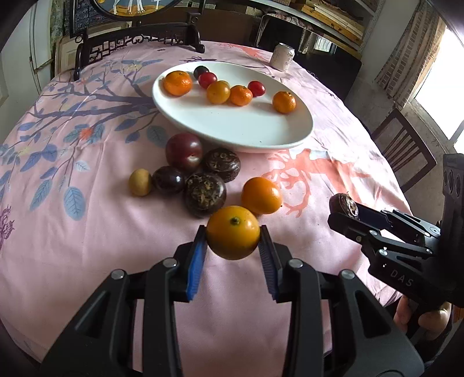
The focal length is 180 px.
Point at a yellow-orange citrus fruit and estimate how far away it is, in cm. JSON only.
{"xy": [232, 232], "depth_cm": 10.1}
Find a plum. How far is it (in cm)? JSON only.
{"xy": [183, 151], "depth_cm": 16.1}
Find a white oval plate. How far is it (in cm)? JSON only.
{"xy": [238, 130], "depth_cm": 23.1}
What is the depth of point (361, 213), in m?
0.154
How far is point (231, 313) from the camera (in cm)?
11.5
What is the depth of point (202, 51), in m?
0.426
